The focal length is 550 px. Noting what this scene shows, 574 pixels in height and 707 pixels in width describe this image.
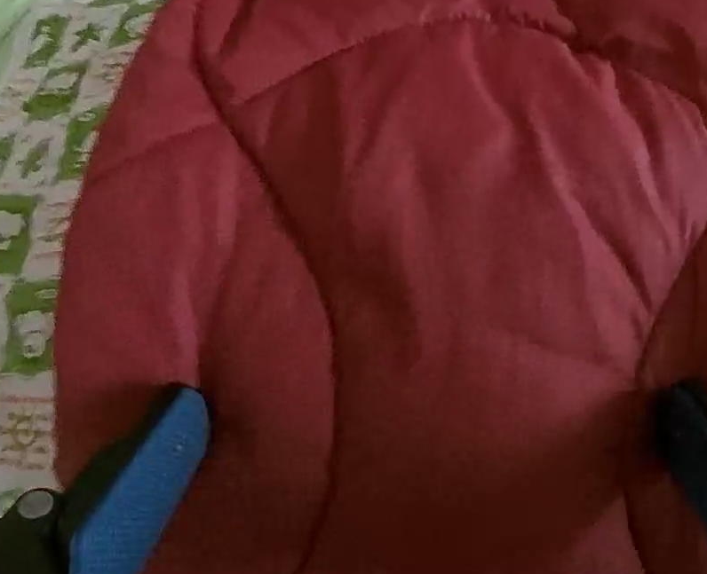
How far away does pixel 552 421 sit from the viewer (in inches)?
3.90

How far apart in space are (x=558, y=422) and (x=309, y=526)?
5.5cm

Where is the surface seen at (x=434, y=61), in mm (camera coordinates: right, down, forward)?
(20, -57, 130)

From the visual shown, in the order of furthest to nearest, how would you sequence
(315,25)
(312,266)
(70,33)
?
(70,33) → (315,25) → (312,266)

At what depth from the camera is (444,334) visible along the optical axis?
0.350 ft

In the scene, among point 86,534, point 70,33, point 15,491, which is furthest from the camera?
point 70,33

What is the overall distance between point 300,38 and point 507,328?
97 millimetres

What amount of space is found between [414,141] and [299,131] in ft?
0.097

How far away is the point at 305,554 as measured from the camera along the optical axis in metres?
0.107

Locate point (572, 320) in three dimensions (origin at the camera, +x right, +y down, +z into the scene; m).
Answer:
(0.043, 0.007, 0.103)

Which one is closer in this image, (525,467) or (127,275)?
(525,467)

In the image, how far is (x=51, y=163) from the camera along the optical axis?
0.831 feet

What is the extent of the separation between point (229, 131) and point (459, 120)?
0.200 ft

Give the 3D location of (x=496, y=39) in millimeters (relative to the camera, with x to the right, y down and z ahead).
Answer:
(37, -66, 132)

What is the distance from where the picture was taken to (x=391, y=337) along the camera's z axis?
10.9cm

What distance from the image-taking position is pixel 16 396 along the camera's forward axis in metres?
0.208

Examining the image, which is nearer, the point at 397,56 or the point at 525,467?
the point at 525,467

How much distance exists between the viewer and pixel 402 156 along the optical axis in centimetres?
12.1

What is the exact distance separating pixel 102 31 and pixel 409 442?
31.6cm

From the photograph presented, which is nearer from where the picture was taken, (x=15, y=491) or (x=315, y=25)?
(x=315, y=25)

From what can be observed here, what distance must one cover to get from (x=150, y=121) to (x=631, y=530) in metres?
0.159

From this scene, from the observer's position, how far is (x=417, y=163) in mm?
120

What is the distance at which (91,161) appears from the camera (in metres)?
0.144
